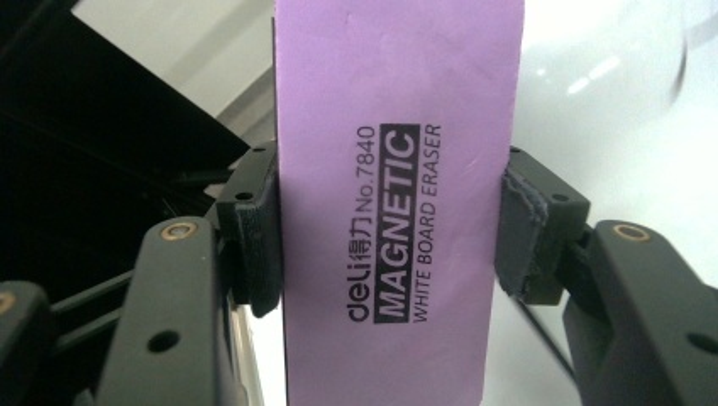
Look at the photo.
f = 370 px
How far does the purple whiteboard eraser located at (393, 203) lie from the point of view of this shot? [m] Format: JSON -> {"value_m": 0.093}
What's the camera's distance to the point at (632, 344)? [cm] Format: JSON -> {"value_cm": 5.6}
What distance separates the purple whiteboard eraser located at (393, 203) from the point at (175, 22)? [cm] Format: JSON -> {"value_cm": 153.8}
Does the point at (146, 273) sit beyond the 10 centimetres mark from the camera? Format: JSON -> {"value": false}
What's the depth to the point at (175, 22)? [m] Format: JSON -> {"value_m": 1.314}
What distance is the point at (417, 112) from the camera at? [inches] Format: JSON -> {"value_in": 3.5}
